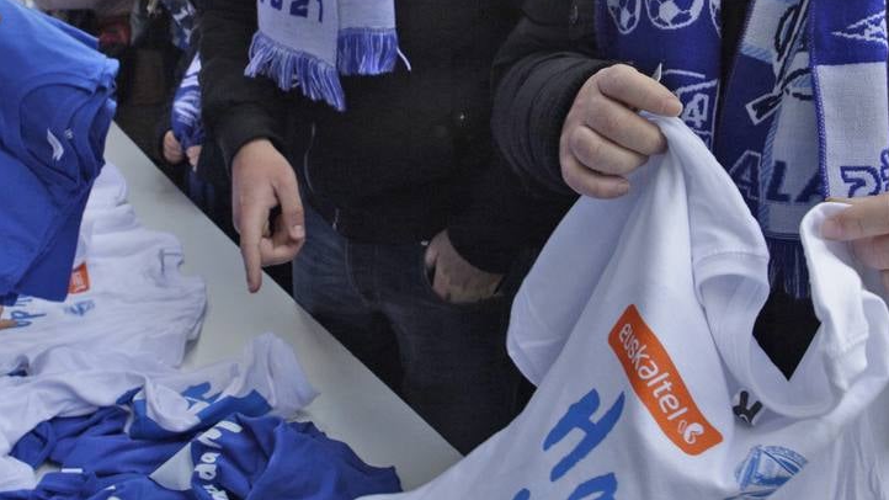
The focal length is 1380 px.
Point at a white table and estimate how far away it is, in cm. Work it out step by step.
Position in the image: (276, 315)
Edges: (106, 157), (445, 466)
Apparent size = √((445 − 106)² + (466 − 157)²) = 459 px
Actual size ≈ 48.7 cm
Distance = focal length × actual size / apparent size = 1380 × 48.7 / 459 = 146.4 cm
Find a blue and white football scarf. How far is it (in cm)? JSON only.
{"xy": [794, 6], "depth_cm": 92.4}
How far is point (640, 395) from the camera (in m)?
0.880
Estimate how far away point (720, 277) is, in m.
0.882
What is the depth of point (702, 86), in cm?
95.8
